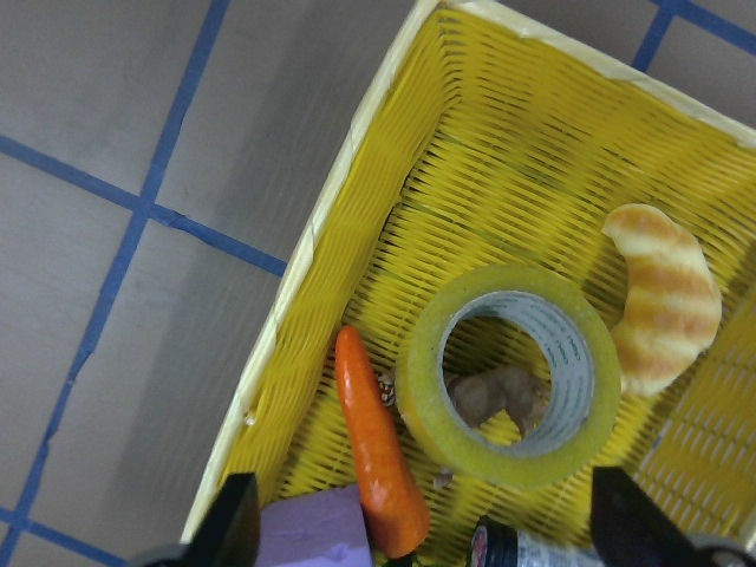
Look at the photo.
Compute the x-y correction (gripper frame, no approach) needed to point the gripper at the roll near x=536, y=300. Slide 69 millimeters to the right and 37 millimeters up.
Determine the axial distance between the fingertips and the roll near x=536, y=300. The roll near x=536, y=300: 131 millimeters.
